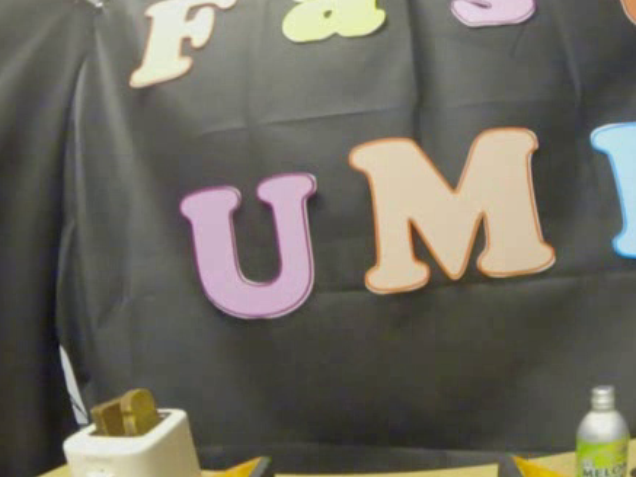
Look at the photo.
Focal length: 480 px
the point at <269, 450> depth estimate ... 88.3 cm.
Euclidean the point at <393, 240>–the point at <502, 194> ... 21.9 cm.
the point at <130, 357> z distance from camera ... 98.2 cm.
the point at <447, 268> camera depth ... 81.3 cm.
